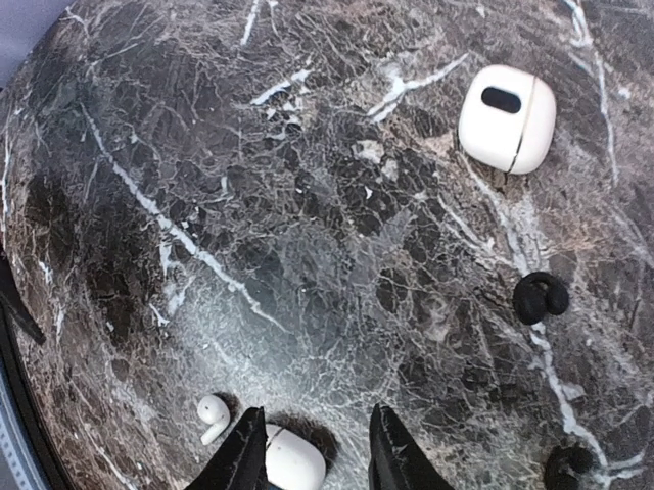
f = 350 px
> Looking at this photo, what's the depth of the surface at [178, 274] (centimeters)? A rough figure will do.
19
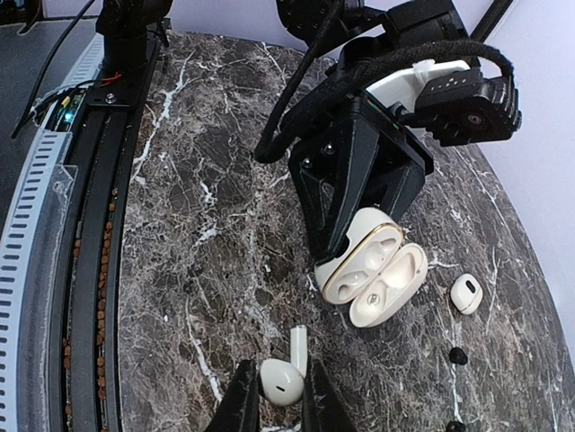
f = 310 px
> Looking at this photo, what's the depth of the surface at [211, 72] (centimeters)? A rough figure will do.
43
